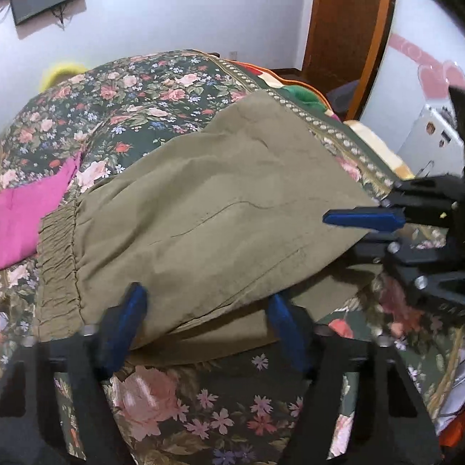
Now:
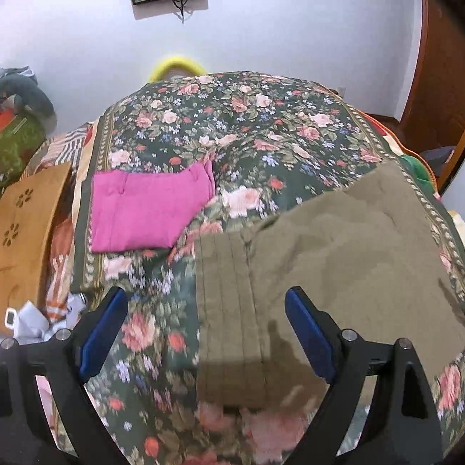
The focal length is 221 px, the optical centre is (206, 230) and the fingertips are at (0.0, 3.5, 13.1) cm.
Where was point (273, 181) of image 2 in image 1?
[118, 147]
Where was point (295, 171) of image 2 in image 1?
[142, 130]
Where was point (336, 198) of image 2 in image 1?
[186, 141]
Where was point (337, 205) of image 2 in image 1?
[188, 146]
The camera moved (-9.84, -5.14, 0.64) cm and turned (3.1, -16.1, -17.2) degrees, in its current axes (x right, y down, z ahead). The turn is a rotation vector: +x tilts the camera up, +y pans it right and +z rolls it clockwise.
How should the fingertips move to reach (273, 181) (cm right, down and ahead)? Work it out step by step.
In image 1: (118, 147)
Lens distortion: too large to triangulate
Depth: about 29.6 cm
Right of the camera: about 9.4 cm
Down from the camera: about -6.8 cm
From the fingertips = (right, down, depth) - fingertips = (9.4, -6.8, 29.6) - (0.0, 3.5, 13.1) = (9.4, -10.3, 16.5) cm
Would the fingertips close on that exact spot? no
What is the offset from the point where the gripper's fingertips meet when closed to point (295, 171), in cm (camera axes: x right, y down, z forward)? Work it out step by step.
In image 1: (142, 130)
Lens distortion: too large to triangulate
Depth: about 30.7 cm
Right of the camera: about 13.4 cm
Down from the camera: about -9.0 cm
From the fingertips = (right, down, depth) - fingertips = (13.4, -9.0, 30.7) - (0.0, 3.5, 13.1) = (13.4, -12.5, 17.6) cm
Would the fingertips close on that exact spot? no
